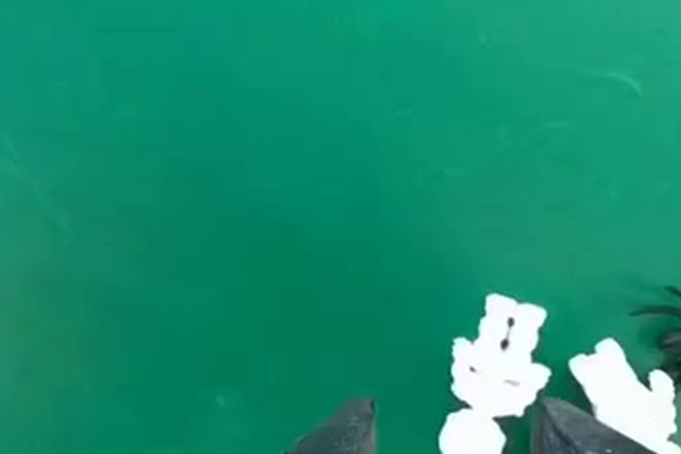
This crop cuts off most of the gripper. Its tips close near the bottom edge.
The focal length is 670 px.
Input: whats the distance gripper tips -> the white trinket located at column 489, row 376
Output: 2.7cm
